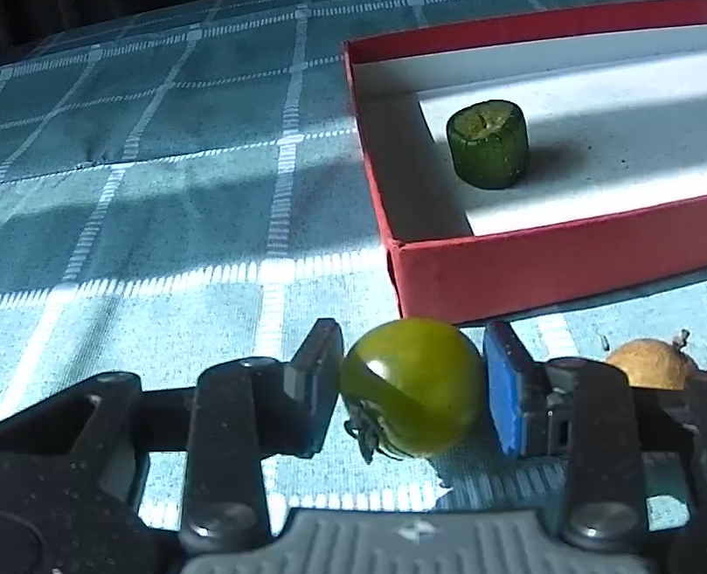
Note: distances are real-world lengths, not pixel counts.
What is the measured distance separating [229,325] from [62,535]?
0.526 ft

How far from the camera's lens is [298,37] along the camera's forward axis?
451 mm

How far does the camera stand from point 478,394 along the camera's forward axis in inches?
5.63

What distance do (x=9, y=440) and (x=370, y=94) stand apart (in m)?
0.291

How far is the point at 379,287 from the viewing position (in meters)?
0.227

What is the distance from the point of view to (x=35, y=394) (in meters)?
0.203

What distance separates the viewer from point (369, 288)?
227 mm

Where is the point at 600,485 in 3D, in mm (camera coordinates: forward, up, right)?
(69, -24, 27)

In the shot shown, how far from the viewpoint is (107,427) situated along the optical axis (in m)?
0.085

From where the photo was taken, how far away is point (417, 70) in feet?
1.094

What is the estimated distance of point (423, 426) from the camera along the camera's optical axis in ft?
0.458

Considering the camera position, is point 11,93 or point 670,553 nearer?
point 670,553

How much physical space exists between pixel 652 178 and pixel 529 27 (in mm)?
131

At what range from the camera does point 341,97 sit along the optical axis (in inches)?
13.93

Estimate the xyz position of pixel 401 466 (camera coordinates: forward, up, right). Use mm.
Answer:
(169, -48, 12)

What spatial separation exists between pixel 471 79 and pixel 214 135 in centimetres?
14.3

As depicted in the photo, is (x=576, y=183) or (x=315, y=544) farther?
(x=576, y=183)

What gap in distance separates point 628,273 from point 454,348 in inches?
3.34

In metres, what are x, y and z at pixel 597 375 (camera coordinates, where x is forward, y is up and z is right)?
(0.095, -0.014, 0.037)

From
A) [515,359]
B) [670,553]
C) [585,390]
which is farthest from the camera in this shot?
[515,359]

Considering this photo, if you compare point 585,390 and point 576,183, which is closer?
point 585,390

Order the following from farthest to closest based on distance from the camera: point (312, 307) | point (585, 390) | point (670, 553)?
point (312, 307), point (585, 390), point (670, 553)

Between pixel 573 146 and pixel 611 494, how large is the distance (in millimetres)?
233
